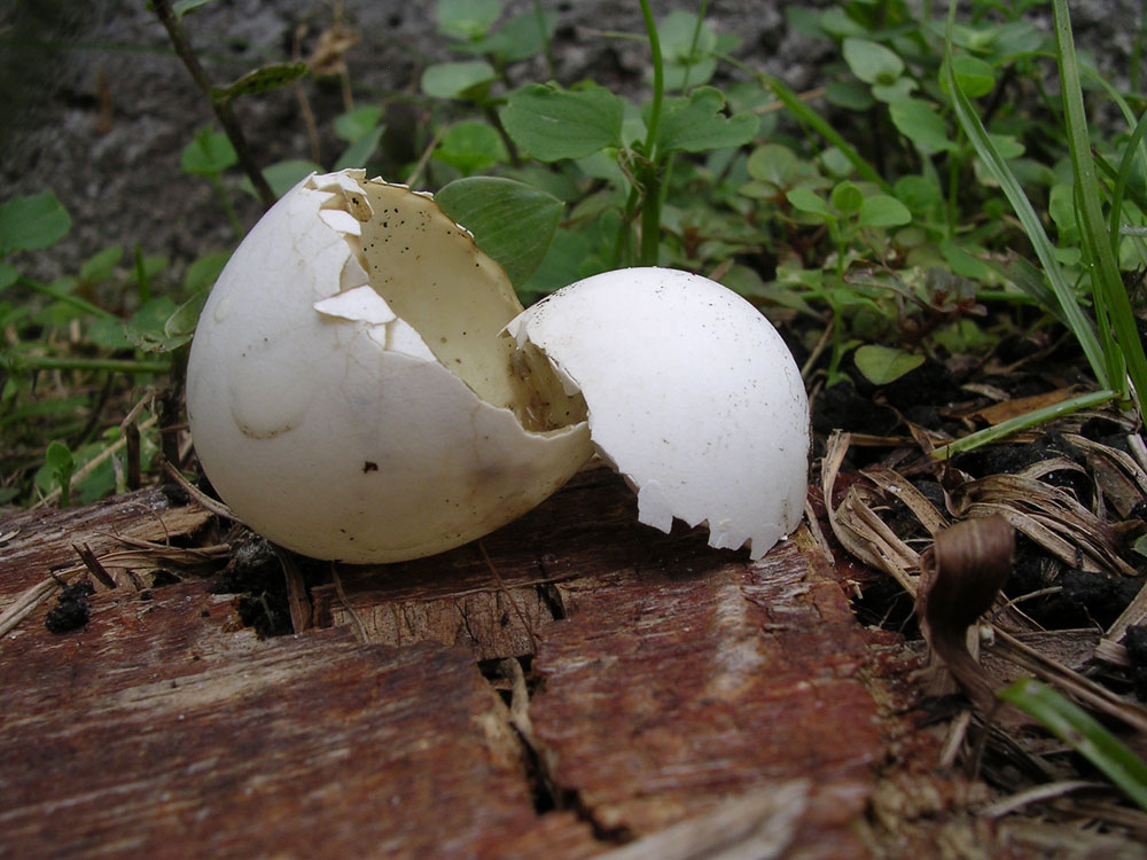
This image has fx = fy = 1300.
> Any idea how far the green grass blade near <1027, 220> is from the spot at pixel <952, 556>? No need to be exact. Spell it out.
Six centimetres
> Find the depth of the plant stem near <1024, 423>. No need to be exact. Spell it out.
Seventeen centimetres
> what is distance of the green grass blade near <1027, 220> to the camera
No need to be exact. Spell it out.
Eighteen centimetres
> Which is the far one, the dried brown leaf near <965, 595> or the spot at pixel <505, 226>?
The spot at pixel <505, 226>
